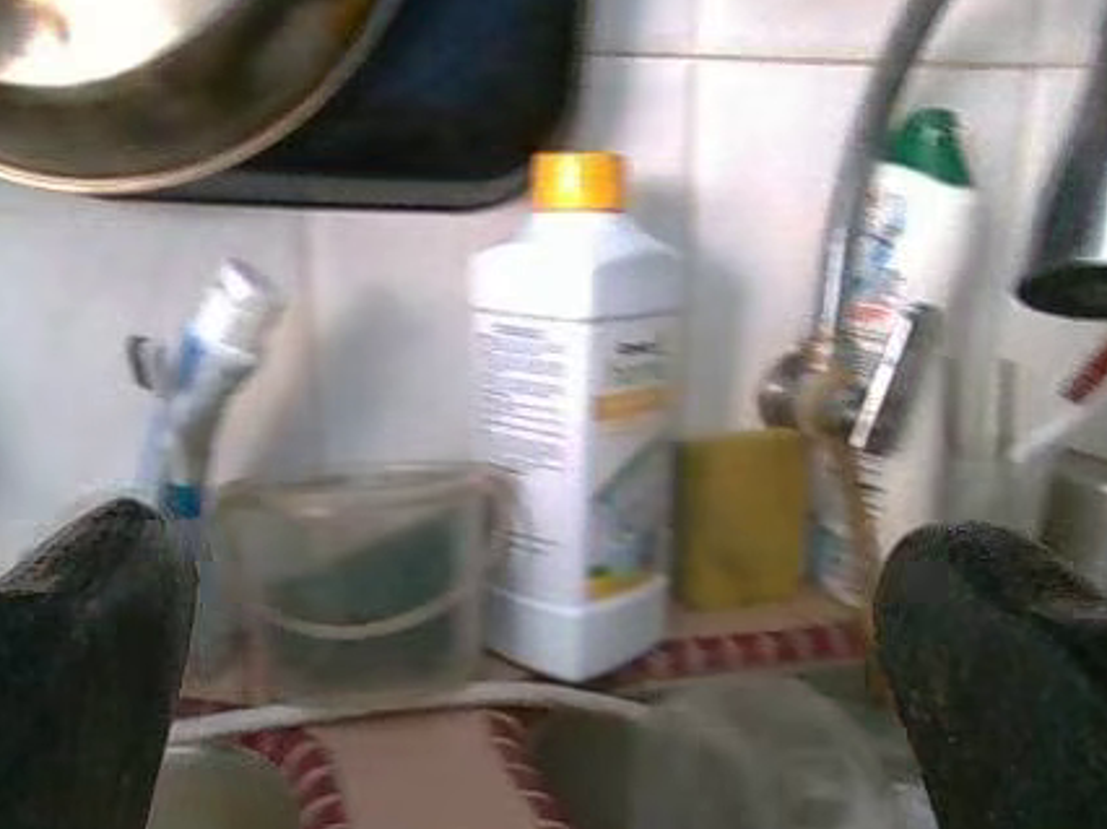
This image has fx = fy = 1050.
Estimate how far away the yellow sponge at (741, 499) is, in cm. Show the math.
Physical size ≈ 8.9 cm
Edges: (741, 435), (741, 604)
Size in pixels = 604 - 435 = 169 px
Distance = focal length * physical size / size in pixels = 1050 * 8.9 / 169 = 55.3 cm
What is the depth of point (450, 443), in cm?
52.9
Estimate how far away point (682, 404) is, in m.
0.55
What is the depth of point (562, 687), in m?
0.46
